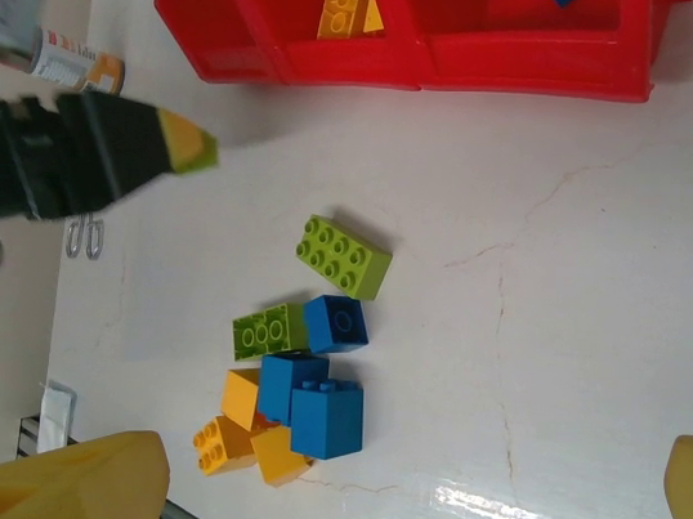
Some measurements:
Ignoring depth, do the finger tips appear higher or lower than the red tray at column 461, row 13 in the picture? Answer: lower
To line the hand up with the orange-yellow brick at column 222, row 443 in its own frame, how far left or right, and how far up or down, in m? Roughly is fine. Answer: 0.13 m to the left, 0.18 m down
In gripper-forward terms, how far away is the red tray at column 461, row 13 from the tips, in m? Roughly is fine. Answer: 0.23 m
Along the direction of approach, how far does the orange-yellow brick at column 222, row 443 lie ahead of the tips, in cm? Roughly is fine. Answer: 19 cm
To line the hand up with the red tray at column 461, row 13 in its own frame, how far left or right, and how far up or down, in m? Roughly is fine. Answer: 0.02 m to the right, 0.08 m up
